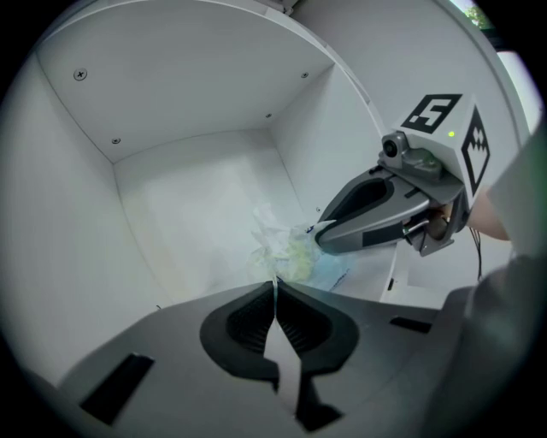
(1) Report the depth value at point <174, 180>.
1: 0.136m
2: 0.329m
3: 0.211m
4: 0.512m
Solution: 3
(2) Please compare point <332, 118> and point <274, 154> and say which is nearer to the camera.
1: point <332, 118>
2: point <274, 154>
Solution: 1
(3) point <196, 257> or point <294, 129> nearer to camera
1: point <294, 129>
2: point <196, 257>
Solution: 2
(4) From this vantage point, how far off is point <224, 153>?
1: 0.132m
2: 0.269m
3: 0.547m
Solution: 2
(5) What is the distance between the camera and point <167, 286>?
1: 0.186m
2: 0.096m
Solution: 1
